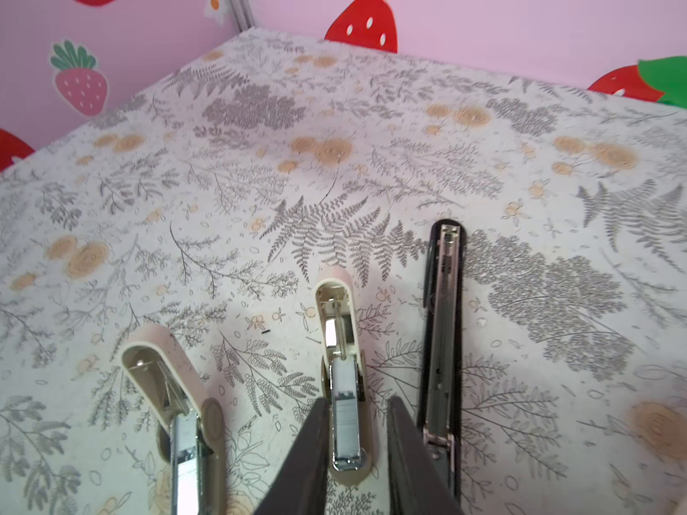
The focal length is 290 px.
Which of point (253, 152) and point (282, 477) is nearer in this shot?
point (282, 477)

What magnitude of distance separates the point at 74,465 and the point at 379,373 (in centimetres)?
19.9

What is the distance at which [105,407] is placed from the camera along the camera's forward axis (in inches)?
8.31

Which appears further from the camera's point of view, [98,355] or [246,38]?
[246,38]

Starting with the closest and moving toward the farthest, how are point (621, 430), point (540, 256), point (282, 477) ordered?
point (282, 477) → point (621, 430) → point (540, 256)

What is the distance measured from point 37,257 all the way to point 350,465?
0.350 metres

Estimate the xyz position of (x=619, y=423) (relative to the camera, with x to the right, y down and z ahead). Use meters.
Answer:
(0.162, 0.091, 0.163)

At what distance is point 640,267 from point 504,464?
0.179 m

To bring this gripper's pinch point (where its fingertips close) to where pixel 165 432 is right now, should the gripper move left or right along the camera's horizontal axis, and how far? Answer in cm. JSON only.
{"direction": "left", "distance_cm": 10.7}

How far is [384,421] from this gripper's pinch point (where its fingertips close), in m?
0.101

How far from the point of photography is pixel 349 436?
0.541ft

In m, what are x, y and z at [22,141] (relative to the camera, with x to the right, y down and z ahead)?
(-0.467, -0.159, 0.441)

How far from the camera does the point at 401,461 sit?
0.222 feet

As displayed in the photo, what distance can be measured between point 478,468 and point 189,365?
0.574 feet

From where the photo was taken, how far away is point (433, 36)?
436 mm

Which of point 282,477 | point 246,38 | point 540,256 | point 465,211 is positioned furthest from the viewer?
point 246,38

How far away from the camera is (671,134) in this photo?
0.922ft

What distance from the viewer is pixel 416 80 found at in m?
0.398

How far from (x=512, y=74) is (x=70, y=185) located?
598 mm

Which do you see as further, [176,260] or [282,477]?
[176,260]

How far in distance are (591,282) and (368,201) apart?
0.629ft

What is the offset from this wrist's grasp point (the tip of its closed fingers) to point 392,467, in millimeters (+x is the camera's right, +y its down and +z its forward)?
(10, 7, -14)

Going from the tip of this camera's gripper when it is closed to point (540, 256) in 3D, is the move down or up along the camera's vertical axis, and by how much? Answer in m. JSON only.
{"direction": "up", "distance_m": 0.049}

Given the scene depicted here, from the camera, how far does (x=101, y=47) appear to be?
1.528ft

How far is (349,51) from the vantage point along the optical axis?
0.475 metres

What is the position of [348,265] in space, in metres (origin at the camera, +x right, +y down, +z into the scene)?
(0.005, 0.006, 0.246)

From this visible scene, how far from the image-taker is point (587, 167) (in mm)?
271
